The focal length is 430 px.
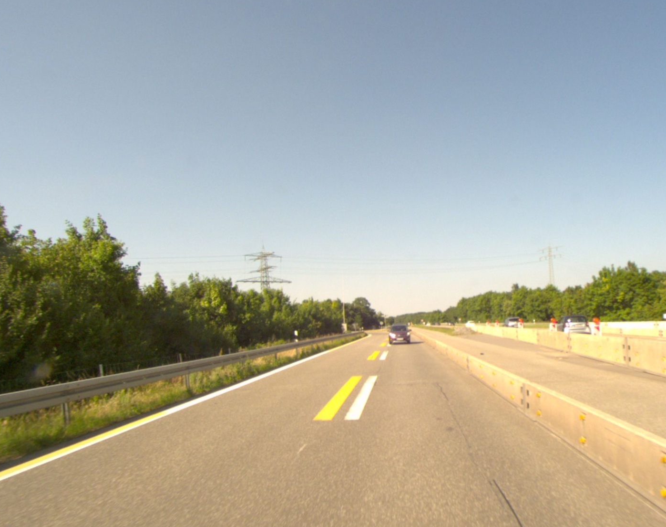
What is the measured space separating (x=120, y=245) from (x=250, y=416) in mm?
11309

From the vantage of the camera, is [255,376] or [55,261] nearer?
[255,376]

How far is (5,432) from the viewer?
20.5 ft

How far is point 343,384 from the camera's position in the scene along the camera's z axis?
471 inches

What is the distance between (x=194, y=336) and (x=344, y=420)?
49.5ft

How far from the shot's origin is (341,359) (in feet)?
67.3

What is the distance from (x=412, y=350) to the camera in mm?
24144

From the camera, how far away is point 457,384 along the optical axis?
35.0 ft

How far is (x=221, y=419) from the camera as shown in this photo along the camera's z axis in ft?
26.8

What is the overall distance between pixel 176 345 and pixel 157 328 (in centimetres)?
195

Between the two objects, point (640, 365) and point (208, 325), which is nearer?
point (640, 365)

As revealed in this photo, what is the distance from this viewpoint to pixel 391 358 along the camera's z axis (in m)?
19.5

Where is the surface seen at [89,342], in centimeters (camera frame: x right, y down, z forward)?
(-656, 229, 1297)

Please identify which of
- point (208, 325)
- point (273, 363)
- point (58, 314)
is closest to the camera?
point (58, 314)

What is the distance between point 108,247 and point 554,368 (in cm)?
1597

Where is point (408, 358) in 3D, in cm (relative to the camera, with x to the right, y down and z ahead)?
(360, 438, 1943)

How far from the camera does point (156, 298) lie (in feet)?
72.3

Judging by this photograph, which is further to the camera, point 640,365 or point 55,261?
point 55,261

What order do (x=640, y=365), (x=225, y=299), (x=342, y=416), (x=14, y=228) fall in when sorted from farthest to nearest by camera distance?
(x=225, y=299)
(x=14, y=228)
(x=640, y=365)
(x=342, y=416)

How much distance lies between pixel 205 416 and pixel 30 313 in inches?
241

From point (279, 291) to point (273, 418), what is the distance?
36.7m

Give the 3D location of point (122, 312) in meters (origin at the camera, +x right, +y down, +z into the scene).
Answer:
(-7.26, 1.87, 16.64)

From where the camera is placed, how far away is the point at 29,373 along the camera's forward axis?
35.9 ft
